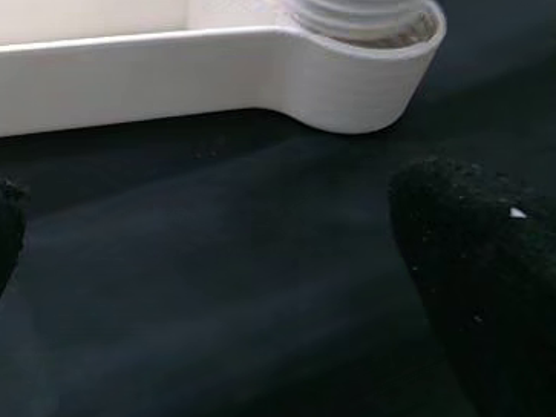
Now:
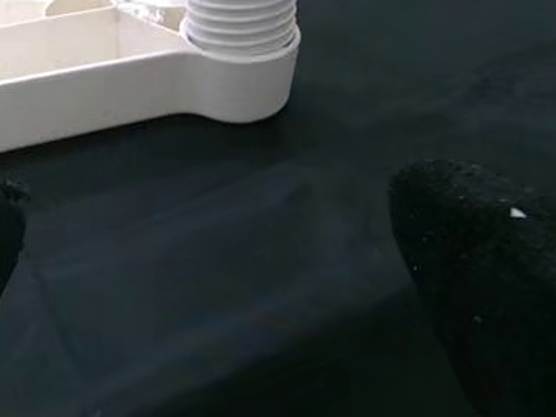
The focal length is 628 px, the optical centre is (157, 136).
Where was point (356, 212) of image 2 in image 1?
hidden
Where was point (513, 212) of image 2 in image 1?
on the gripper
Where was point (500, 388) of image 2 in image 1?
on the gripper
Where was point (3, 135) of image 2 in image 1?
[24, 116]
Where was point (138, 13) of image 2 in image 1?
out of view
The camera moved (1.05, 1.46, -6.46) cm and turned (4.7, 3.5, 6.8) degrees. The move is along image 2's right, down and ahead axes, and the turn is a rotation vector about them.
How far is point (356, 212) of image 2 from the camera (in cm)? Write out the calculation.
Match in image 1: hidden, so can't triangulate
Estimated depth ≈ 22.9 cm
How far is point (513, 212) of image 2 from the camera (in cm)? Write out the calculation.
Match in image 1: it moves with the camera, so can't triangulate
Estimated depth ≈ 7.4 cm
